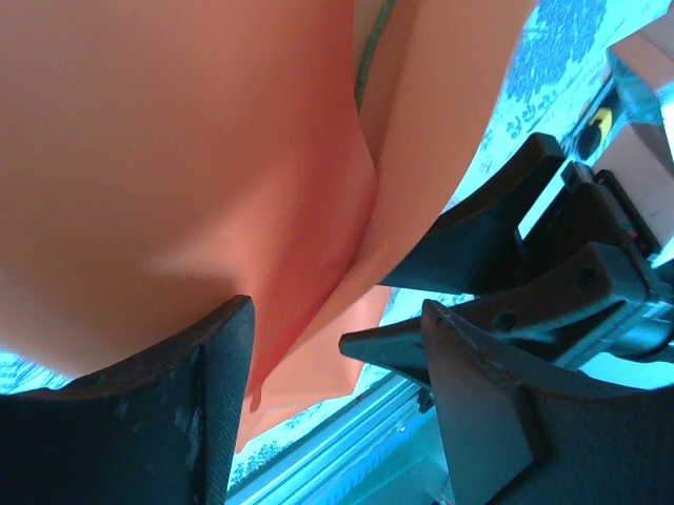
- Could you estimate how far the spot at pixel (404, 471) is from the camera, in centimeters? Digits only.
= 56.1
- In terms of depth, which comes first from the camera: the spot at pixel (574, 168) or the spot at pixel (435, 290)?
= spot at pixel (574, 168)
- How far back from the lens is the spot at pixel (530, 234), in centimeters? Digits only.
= 19.9
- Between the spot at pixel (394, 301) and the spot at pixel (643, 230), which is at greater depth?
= spot at pixel (394, 301)
